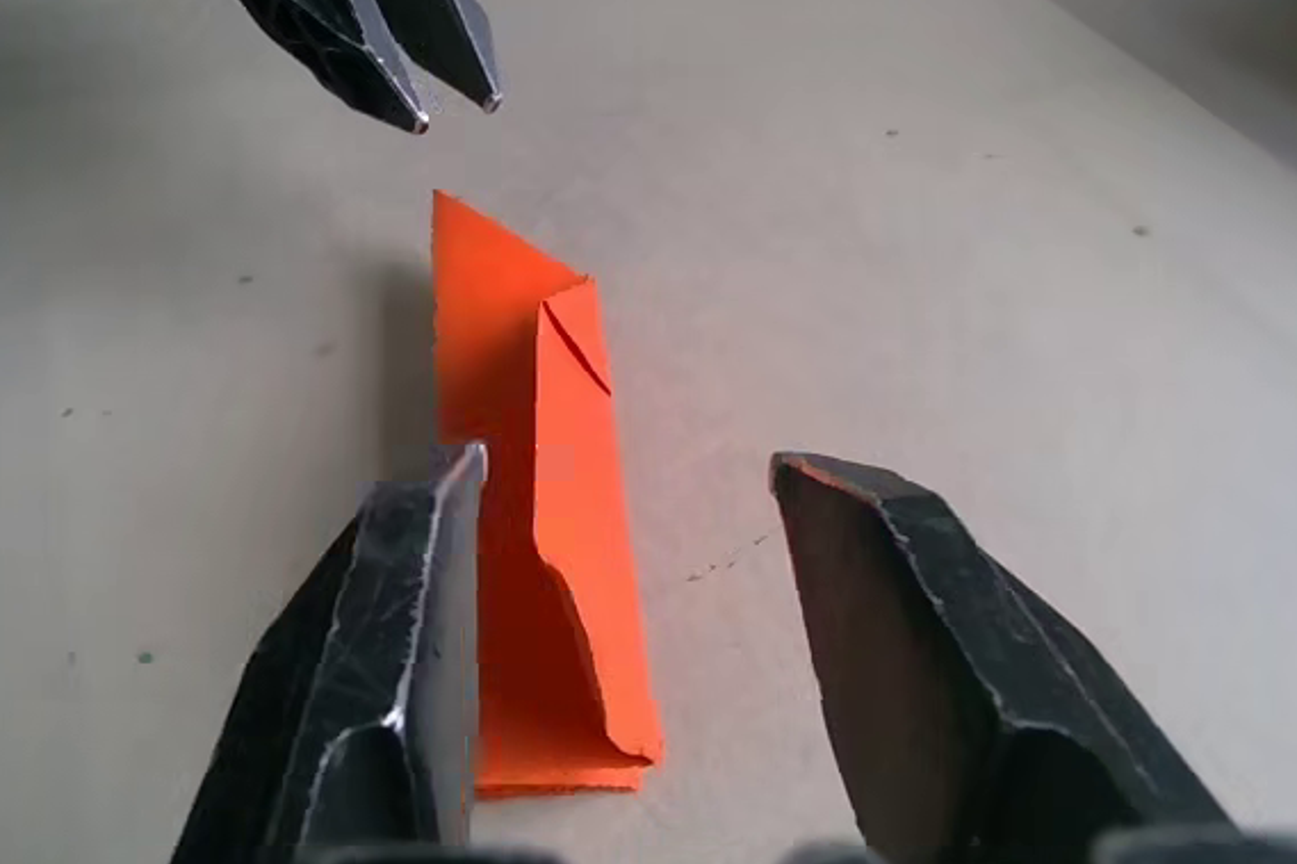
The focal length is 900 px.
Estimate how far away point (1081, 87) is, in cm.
29.3
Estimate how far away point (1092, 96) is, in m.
0.289
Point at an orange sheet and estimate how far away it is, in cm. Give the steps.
Position in the image: (495, 304)
Edge pixels: (514, 234), (571, 790)
Size in pixels = sqrt((571 - 514)^2 + (790 - 234)^2) = 559 px
True size: about 12.4 cm
Depth = focal length * true size / size in pixels = 900 * 12.4 / 559 = 20.0 cm
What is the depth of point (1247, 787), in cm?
15.9
